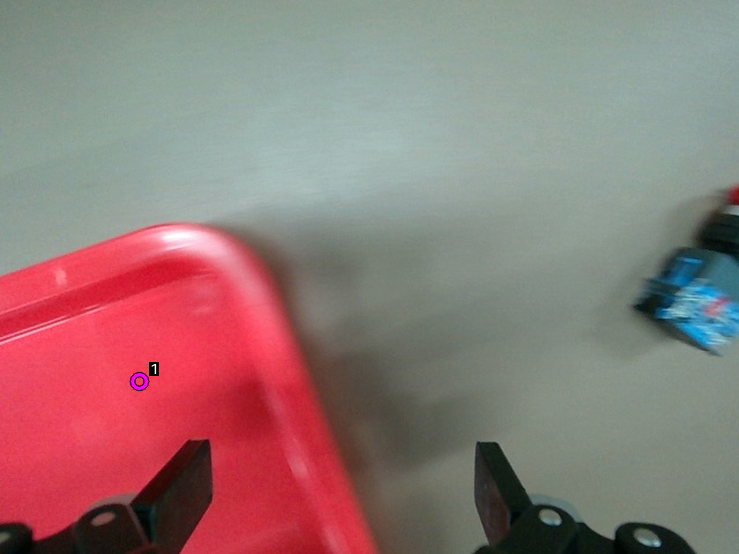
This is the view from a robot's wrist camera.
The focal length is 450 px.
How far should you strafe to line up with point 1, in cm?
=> 9.9 to the left
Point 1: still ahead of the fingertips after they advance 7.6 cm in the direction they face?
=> No.
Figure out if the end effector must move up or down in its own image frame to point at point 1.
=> up
